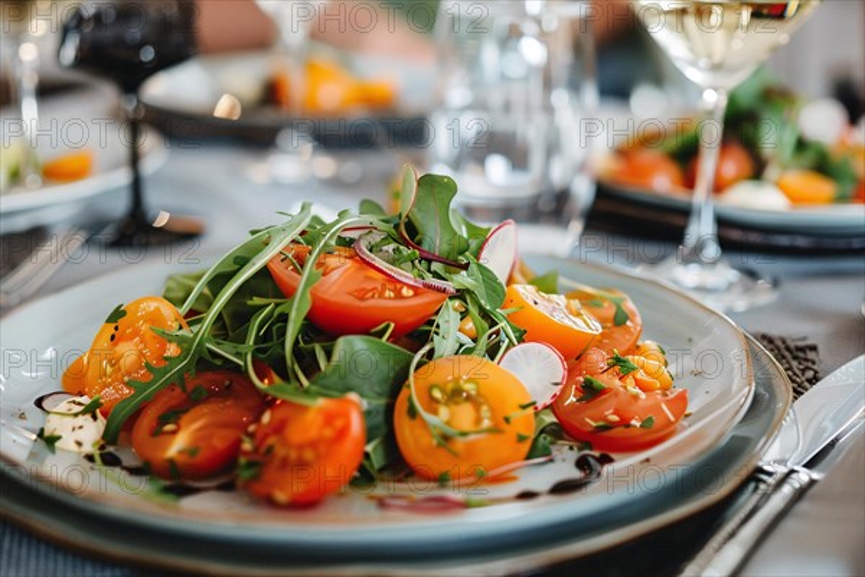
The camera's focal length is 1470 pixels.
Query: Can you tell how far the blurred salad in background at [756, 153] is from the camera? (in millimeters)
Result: 862 millimeters.
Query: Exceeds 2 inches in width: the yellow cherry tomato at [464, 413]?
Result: Nope.
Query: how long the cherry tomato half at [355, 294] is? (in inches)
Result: 2.3 inches.
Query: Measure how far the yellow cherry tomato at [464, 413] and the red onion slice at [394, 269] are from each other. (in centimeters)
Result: 6.5 centimeters.
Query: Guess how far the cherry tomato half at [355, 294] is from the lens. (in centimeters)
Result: 49.9 centimeters.
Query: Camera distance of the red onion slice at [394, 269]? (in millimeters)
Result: 507 millimeters.
